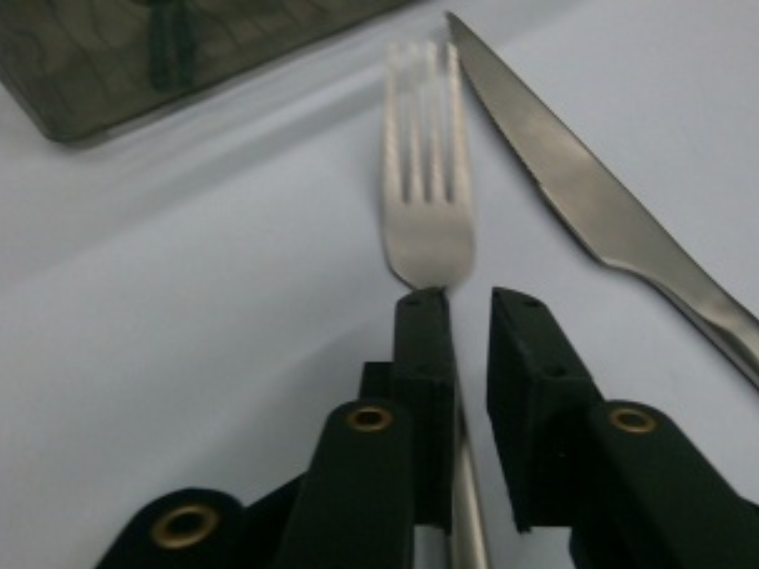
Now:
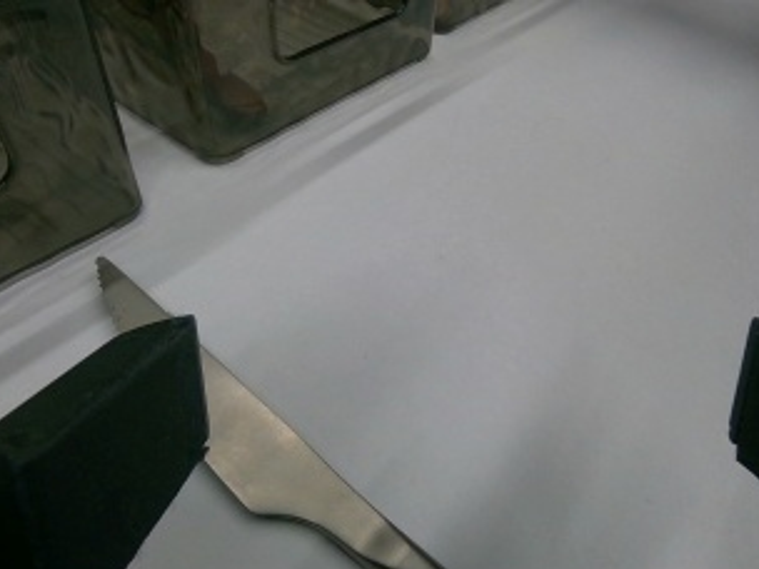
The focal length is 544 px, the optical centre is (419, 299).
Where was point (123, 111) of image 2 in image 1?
out of view
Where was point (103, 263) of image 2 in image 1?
[453, 18]
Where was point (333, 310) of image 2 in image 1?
[666, 98]
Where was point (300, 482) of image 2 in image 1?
[641, 243]
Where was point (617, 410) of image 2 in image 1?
out of view
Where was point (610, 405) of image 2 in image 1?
out of view
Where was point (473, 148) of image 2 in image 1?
out of view
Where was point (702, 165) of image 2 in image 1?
out of view
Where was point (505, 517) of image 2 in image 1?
out of view
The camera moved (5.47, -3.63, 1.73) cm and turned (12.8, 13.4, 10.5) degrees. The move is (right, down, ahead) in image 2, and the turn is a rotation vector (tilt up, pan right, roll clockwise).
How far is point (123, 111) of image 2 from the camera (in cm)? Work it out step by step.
In image 1: out of view, so can't triangulate
Estimated depth ≈ 23.1 cm
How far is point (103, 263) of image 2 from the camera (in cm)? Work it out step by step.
In image 1: (453, 18)
Lens distortion: small
Corrected for the turn = (453, 18) rotated by (-12.8, -13.4, -10.5) degrees = (289, 164)
Shift in x = 289 − 103 = 186 px
Pixels from centre = 289 − 419 = -130 px
Depth = (focal length × move right − pixels from centre × move ahead) / shift = (544 × 5.47 − (-130) × 1.73) / 186 = (2975.68 − (-224.9)) / 186 = 3200.58 / 186 = 17.2 cm
